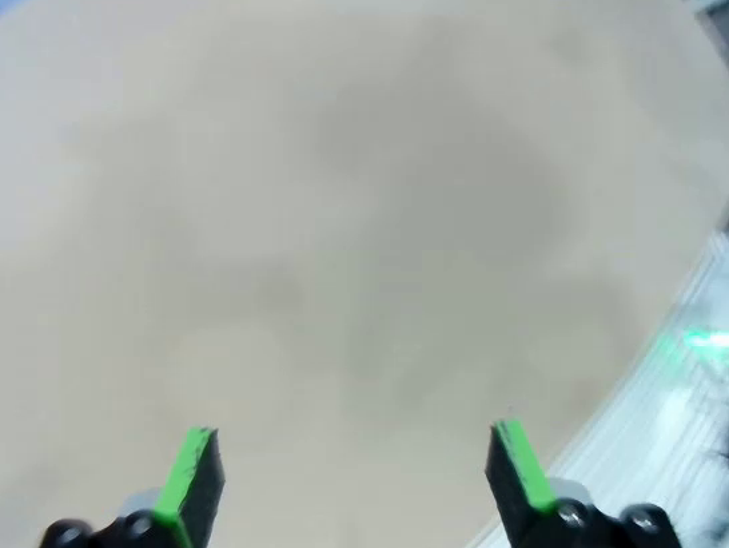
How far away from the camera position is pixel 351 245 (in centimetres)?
34.0

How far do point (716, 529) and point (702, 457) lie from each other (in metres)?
0.177

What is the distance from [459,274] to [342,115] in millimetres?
149

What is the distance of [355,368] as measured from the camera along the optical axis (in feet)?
1.085

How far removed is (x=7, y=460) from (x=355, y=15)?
1.408 ft

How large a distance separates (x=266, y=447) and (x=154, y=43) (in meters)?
0.306

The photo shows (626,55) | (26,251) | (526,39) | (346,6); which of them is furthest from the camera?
(626,55)

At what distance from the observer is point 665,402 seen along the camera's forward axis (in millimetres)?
607

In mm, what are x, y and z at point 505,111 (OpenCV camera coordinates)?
(122, -142, 394)

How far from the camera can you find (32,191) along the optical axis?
27.8 cm

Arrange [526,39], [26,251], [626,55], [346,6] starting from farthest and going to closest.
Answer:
[626,55]
[526,39]
[346,6]
[26,251]

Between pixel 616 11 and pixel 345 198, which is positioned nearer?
pixel 345 198

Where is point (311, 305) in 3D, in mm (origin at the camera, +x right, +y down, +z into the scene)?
(-36, 21, 327)

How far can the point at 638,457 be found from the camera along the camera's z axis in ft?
1.914

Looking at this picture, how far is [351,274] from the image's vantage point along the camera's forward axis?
1.108 feet

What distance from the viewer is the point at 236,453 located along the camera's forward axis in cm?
29.9

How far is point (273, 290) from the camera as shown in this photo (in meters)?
0.320

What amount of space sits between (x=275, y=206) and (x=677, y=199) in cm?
42.9

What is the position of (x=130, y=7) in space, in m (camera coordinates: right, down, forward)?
(-0.184, -0.214, 0.313)

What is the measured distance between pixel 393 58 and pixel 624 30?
1.056ft

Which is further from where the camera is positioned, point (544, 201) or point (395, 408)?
point (544, 201)

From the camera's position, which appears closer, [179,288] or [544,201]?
[179,288]

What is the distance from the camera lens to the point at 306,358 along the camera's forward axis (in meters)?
0.321
